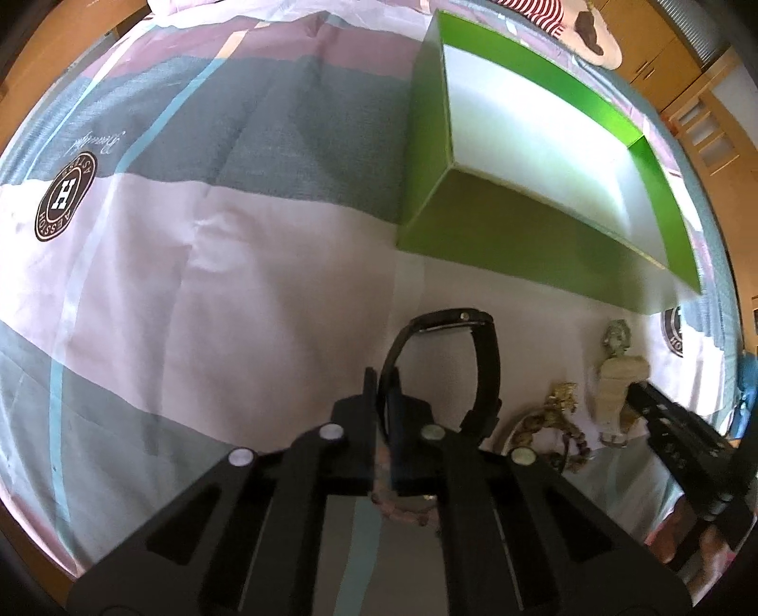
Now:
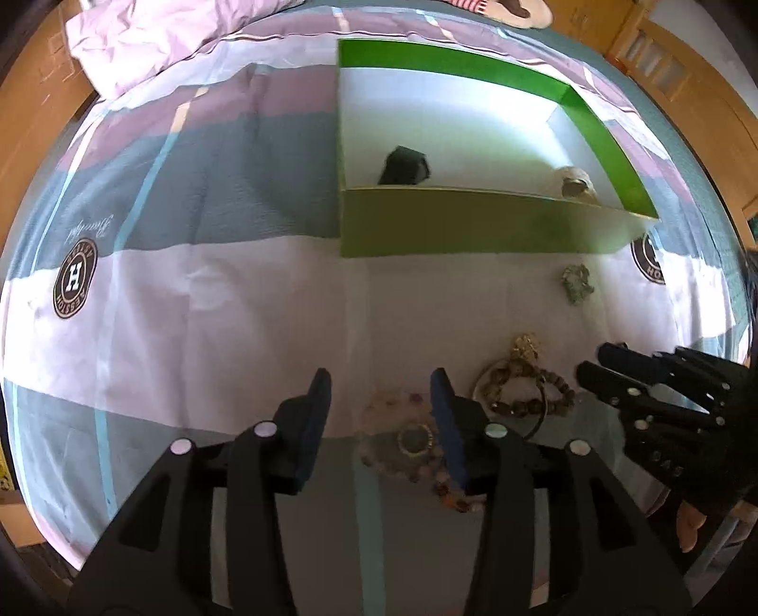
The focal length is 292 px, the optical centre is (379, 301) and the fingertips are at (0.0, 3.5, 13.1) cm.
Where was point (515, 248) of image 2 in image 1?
[571, 286]
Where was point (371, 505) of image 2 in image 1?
[366, 545]
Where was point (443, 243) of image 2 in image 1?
[511, 263]
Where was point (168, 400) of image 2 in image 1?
[137, 374]
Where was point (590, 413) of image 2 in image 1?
[595, 472]
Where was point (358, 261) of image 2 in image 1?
[414, 257]
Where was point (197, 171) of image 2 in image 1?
[236, 103]
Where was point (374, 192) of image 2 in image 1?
[477, 180]
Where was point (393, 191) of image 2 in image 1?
[496, 186]
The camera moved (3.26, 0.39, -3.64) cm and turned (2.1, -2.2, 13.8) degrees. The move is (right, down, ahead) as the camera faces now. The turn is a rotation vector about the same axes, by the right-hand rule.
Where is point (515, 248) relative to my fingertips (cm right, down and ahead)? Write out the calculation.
Match in image 1: (571, 286)
Lens distortion: too large to triangulate
Depth ≈ 20.2 cm
Right of the camera ≈ 10.3 cm
Down from the camera ≈ -4.1 cm
From the fingertips = (right, down, depth) − fingertips = (10.3, -4.1, 20.2) − (0.0, 3.5, 13.1) = (10.3, -7.6, 7.1) cm
Would the fingertips close on that exact spot? no
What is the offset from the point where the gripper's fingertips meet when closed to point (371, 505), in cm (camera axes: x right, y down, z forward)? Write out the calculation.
Match in image 1: (366, 545)
Lens distortion: too large to triangulate
Depth ≈ 14.4 cm
Right of the camera ≈ -0.4 cm
Down from the camera ≈ 12.3 cm
From the fingertips = (right, down, depth) − fingertips = (-0.4, 12.3, 14.4) − (0.0, 3.5, 13.1) = (-0.4, 8.8, 1.3) cm
Would the fingertips close on that exact spot? no
